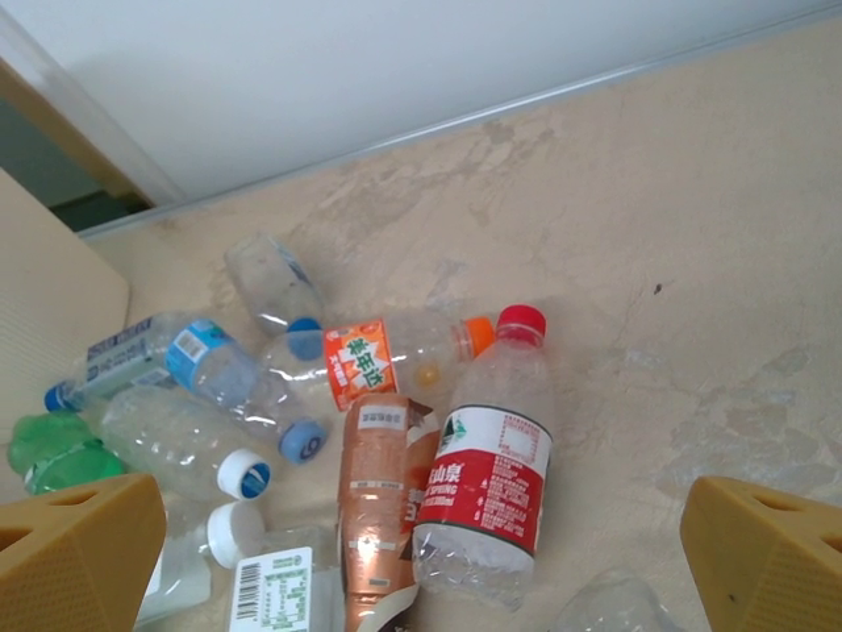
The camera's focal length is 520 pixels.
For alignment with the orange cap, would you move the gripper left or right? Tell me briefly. Right!
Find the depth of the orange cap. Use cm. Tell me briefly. 35.3 cm, roughly.
